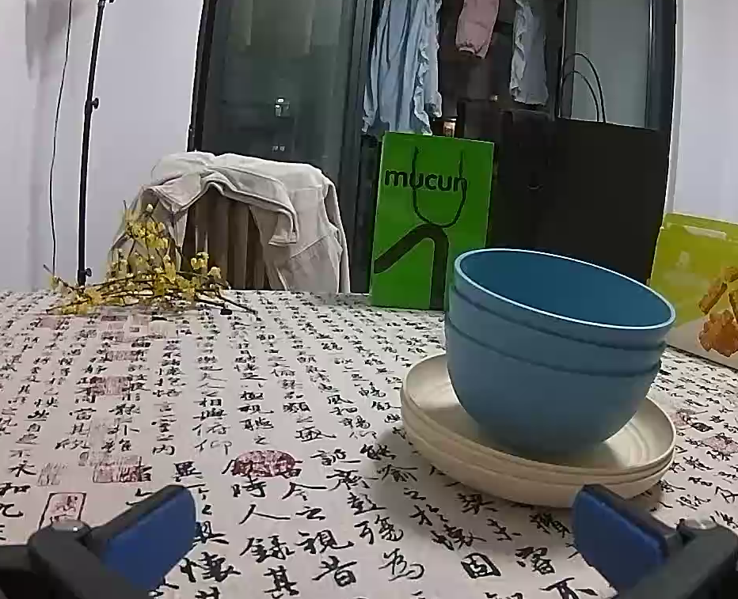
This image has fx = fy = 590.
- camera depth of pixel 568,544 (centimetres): 30
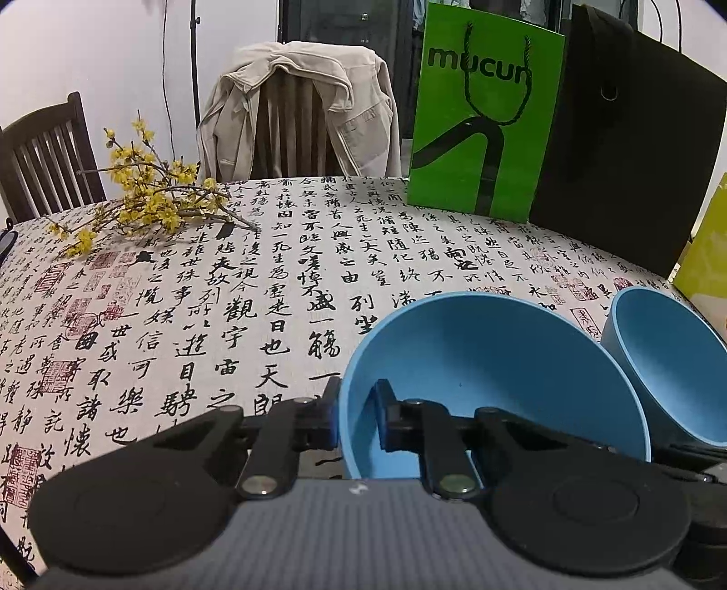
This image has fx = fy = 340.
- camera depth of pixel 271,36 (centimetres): 128
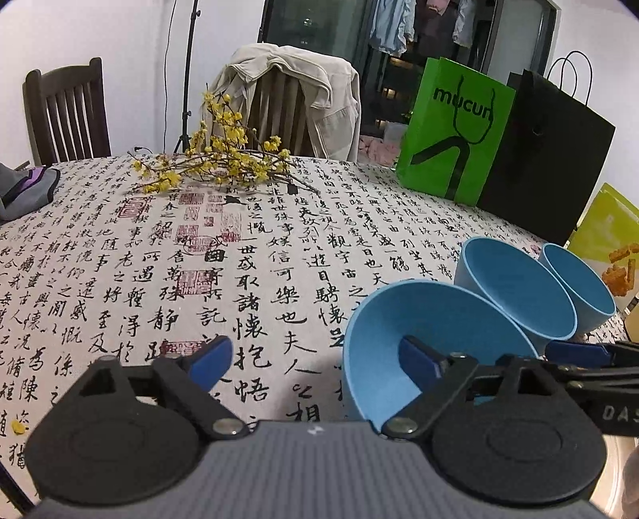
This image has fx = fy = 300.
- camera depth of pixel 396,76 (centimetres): 261
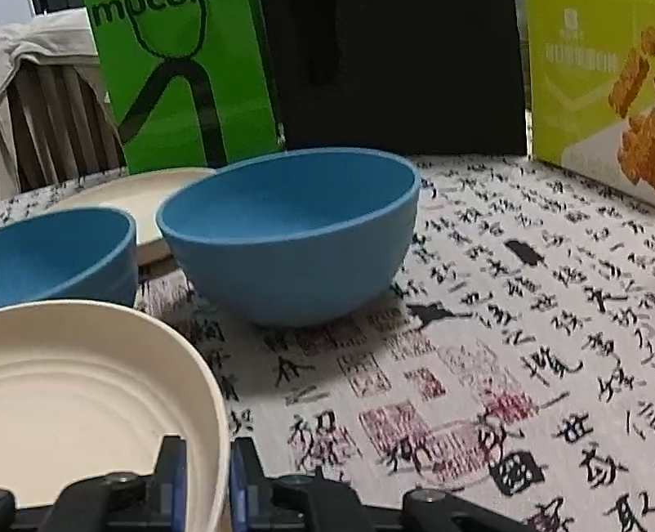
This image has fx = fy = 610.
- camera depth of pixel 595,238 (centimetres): 41
